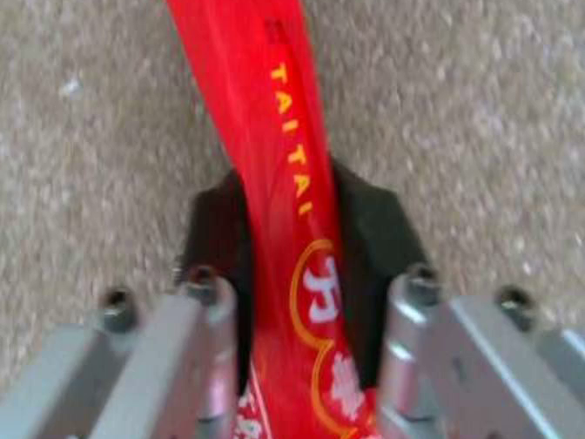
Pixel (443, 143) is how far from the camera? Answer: Roughly 13.0 centimeters
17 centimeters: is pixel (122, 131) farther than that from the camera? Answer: No
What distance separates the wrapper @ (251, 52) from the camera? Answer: Roughly 9.7 centimeters
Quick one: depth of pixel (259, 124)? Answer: Roughly 10.0 centimeters
